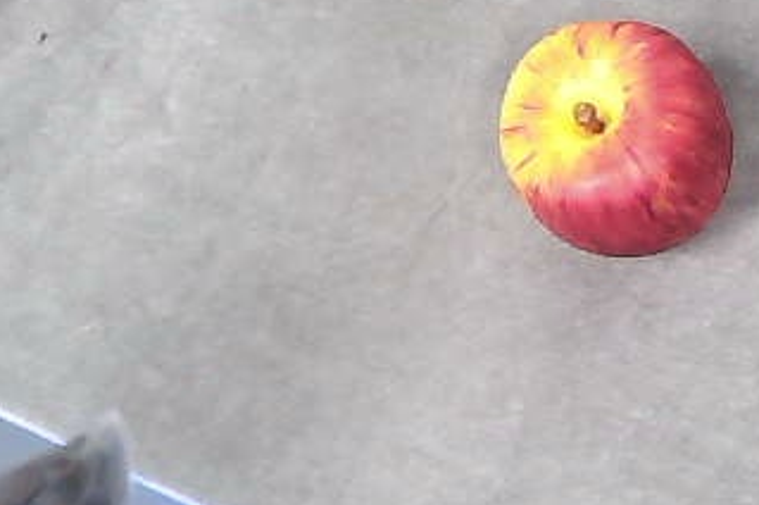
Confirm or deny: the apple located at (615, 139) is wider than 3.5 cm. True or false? true
